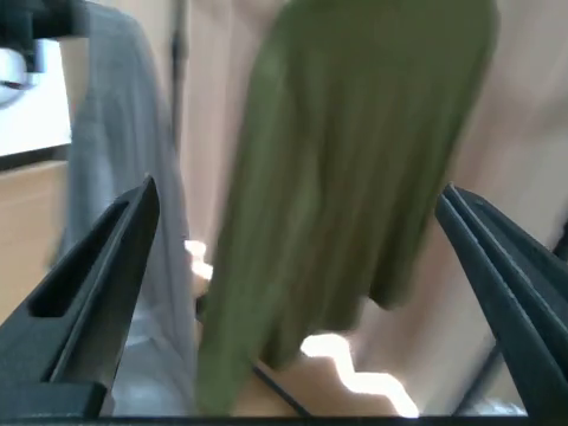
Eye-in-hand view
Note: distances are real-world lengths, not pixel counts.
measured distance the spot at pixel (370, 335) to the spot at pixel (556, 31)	0.744 metres.
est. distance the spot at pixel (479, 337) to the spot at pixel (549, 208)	0.326 metres.
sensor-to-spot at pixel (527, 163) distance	0.633 metres.
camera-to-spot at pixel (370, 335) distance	0.995 metres.
